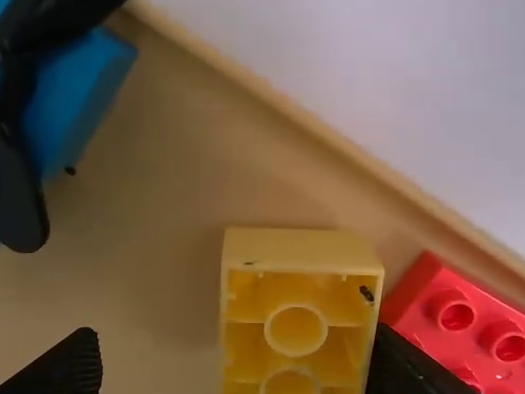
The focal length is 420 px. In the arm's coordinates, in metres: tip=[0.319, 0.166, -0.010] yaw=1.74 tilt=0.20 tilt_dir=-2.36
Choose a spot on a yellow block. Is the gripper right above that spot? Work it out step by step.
Yellow block: at (293, 337)
Going straight down, the gripper lands at: (231, 347)
Offset right in the picture ≈ 0.014 m
Offset up in the picture ≈ 0.008 m
Picture right, in the arm's axes = (cos(yaw), sin(yaw)) = (cos(1.74), sin(1.74)) = (-0.168, 0.986)
Picture up, in the arm's axes = (-sin(yaw), cos(yaw)) = (-0.986, -0.168)
Move = offset right · picture right + offset up · picture up = 0.014 · (-0.168, 0.986) + 0.008 · (-0.986, -0.168) = (-0.010, 0.012) m
Goal = tip + move = (0.319, 0.166) + (-0.010, 0.012) = (0.309, 0.178) m
Distance to move = √((-0.010)² + 0.012²) = 0.016 m
Lined up (within 0.02 m)? 0.016 < 0.02, so yes
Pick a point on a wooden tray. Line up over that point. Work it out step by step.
Wooden tray: at (163, 194)
Going straight down, the gripper lands at: (231, 347)
Offset right in the picture ≈ -0.019 m
Offset up in the picture ≈ 0.032 m
Picture right, in the arm's axes = (cos(yaw), sin(yaw)) = (cos(1.74), sin(1.74)) = (-0.168, 0.986)
Picture up, in the arm's axes = (-sin(yaw), cos(yaw)) = (-0.986, -0.168)
Move = offset right · picture right + offset up · picture up = -0.019 · (-0.168, 0.986) + 0.032 · (-0.986, -0.168) = (-0.028, -0.024) m
Goal = tip + move = (0.319, 0.166) + (-0.028, -0.024) = (0.291, 0.142) m
Distance to move = √((-0.028)² + (-0.024)²) = 0.037 m
Lined up before the move (within 0.02 m)? 0.037 ≥ 0.02, so no
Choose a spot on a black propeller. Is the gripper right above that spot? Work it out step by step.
Black propeller: at (19, 131)
Going straight down, the gripper lands at: (231, 347)
Offset right in the picture ≈ -0.040 m
Offset up in the picture ≈ 0.050 m
Picture right, in the arm's axes = (cos(yaw), sin(yaw)) = (cos(1.74), sin(1.74)) = (-0.168, 0.986)
Picture up, in the arm's axes = (-sin(yaw), cos(yaw)) = (-0.986, -0.168)
Move = offset right · picture right + offset up · picture up = -0.040 · (-0.168, 0.986) + 0.050 · (-0.986, -0.168) = (-0.043, -0.048) m
Goal = tip + move = (0.319, 0.166) + (-0.043, -0.048) = (0.276, 0.118) m
Distance to move = √((-0.043)² + (-0.048)²) = 0.064 m
Lined up (within 0.02 m)? 0.064 ≥ 0.02, so no
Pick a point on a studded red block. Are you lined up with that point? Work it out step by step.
Studded red block: at (491, 337)
Going straight down, the gripper lands at: (231, 347)
Offset right in the picture ≈ 0.062 m
Offset up in the picture ≈ -0.001 m
Picture right, in the arm's axes = (cos(yaw), sin(yaw)) = (cos(1.74), sin(1.74)) = (-0.168, 0.986)
Picture up, in the arm's axes = (-sin(yaw), cos(yaw)) = (-0.986, -0.168)
Move = offset right · picture right + offset up · picture up = 0.062 · (-0.168, 0.986) + (-0.001) · (-0.986, -0.168) = (-0.009, 0.061) m
Goal = tip + move = (0.319, 0.166) + (-0.009, 0.061) = (0.310, 0.227) m
Distance to move = √((-0.009)² + 0.061²) = 0.062 m
Lined up (within 0.02 m)? 0.062 ≥ 0.02, so no
